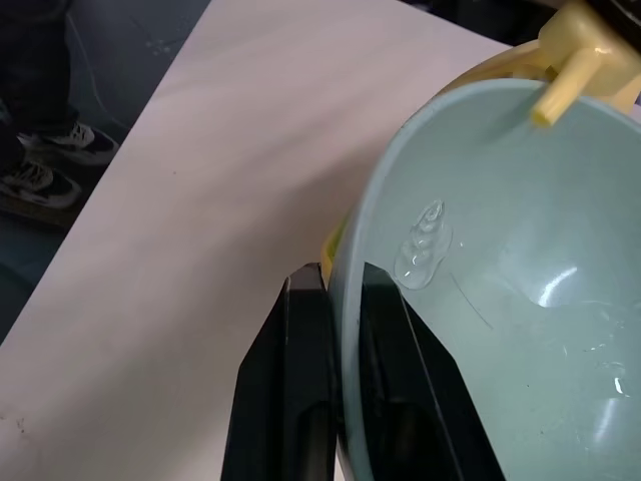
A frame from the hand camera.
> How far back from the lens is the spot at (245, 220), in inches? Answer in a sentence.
In this image, the depth of the spot at (245, 220) is roughly 11.0 inches.
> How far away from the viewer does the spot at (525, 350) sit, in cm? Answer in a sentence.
The spot at (525, 350) lies at roughly 13.8 centimetres from the camera.
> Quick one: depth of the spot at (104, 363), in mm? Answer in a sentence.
The camera sees the spot at (104, 363) at a depth of 218 millimetres.
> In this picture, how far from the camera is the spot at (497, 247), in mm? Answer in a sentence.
The z-distance from the camera to the spot at (497, 247) is 140 millimetres.
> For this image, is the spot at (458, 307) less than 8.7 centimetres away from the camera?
No
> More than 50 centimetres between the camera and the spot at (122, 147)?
No
